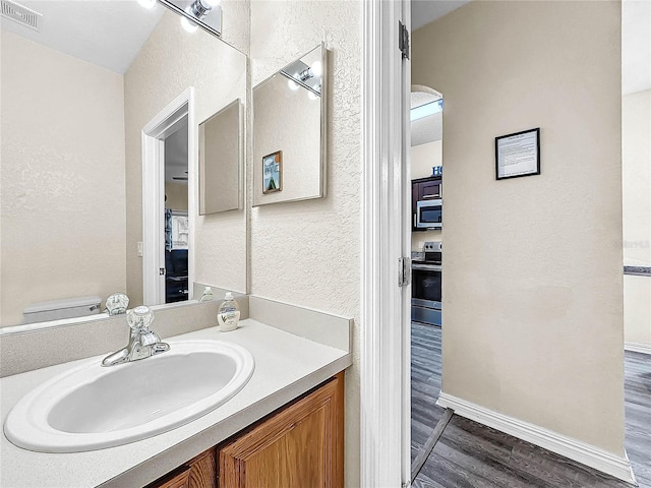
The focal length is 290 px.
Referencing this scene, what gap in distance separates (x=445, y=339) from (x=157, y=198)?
6.02 feet

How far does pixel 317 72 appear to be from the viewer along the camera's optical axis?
999 mm

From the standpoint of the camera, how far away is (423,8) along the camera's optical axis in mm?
1851

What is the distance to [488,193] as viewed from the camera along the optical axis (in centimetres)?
174

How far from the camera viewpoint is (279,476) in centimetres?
70

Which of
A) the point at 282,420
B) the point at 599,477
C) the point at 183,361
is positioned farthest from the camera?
the point at 599,477

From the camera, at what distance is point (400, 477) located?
0.99m

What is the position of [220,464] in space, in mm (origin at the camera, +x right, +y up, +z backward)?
(-215, -450, -594)

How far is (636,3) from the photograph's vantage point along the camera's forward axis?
1.82 metres

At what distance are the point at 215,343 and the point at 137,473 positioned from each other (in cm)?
49

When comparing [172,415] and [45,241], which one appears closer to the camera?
[172,415]

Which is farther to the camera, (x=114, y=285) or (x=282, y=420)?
(x=114, y=285)

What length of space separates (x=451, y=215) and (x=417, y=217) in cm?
222

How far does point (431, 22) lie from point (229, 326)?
7.52 ft

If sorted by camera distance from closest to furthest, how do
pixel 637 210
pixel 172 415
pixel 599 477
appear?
pixel 172 415
pixel 599 477
pixel 637 210

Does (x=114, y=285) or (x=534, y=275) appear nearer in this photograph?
(x=114, y=285)

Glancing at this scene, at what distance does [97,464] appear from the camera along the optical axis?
46cm

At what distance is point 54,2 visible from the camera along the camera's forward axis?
84 cm

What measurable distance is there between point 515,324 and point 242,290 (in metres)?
1.51

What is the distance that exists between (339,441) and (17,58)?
1395 mm

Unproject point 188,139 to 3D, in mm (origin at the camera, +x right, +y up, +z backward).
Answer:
(-553, 421, -1175)

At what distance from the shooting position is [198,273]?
3.96 ft

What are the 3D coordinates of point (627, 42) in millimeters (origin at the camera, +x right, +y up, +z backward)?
(2268, 1518, -2188)
